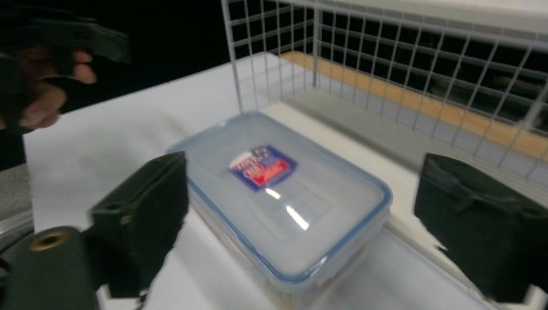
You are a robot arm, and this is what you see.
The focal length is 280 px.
Estimate the depth separation of the spot at 61,58 relative to the spot at 513,203. Measure in centimeters. -> 19.0 centimeters
Let me know the depth of the spot at 185,277. Measure in centimeters. -> 24.6 centimeters
Is the spot at 266,84 further away from the camera than the spot at 255,26? -> no
The spot at 482,168 nearer to the lens than the spot at 58,38? -> no
